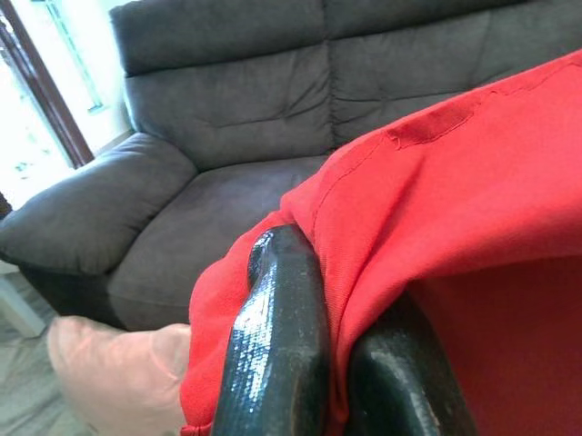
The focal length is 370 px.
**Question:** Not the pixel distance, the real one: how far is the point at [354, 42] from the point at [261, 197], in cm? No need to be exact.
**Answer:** ~49 cm

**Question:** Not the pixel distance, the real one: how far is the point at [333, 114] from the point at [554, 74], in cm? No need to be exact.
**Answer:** ~97 cm

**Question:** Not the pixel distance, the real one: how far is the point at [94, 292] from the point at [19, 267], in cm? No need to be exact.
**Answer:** ~18 cm

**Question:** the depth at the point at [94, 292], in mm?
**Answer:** ~803 mm

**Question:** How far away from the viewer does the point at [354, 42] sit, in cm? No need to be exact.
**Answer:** ~96 cm

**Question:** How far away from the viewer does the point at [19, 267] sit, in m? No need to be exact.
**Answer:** ~0.81 m

